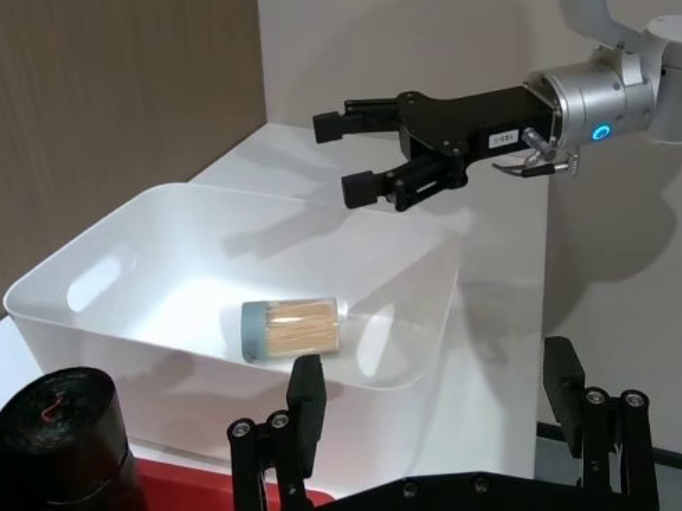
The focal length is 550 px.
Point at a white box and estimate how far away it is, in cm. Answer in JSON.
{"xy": [138, 302], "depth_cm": 49.7}
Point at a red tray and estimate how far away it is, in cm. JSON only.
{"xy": [178, 490], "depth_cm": 30.9}
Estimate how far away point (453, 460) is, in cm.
40.7
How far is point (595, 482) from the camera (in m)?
0.136
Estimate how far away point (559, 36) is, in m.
0.797
